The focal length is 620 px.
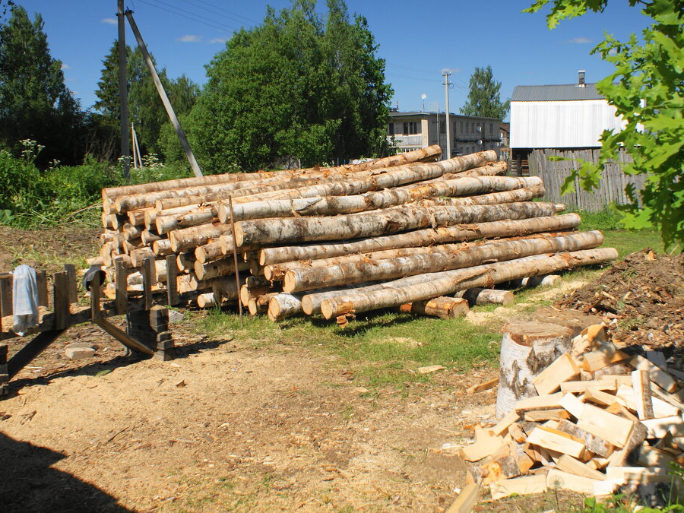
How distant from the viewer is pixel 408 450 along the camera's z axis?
497cm

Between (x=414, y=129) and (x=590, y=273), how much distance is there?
4898 cm

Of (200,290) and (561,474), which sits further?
(200,290)

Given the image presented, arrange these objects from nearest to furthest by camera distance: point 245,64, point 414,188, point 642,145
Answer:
1. point 642,145
2. point 414,188
3. point 245,64

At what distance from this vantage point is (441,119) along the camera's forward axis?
6259 centimetres

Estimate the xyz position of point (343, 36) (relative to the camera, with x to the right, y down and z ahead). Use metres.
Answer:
(0.14, -14.43, 40.85)

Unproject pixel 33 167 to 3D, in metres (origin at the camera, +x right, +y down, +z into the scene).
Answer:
(-7.11, -2.05, 14.84)

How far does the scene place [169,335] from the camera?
765 cm

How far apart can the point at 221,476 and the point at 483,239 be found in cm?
773

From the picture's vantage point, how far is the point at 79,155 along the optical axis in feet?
121

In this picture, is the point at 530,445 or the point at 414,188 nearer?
the point at 530,445

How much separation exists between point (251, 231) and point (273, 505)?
4888 millimetres

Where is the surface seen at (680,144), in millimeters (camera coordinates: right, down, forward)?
(1156, -382, 2062)

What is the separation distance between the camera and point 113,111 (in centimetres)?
6313

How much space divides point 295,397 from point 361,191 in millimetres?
5575

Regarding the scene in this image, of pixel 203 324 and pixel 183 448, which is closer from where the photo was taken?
pixel 183 448

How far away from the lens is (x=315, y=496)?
4316mm

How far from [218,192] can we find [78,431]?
6584 millimetres

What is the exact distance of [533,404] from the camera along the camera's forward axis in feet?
15.3

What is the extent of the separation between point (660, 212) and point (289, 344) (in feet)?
20.3

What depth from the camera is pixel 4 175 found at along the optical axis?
46.3 ft

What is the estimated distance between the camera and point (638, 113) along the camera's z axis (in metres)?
2.63

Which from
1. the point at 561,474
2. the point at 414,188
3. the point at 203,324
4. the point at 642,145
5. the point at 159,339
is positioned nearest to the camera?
the point at 642,145
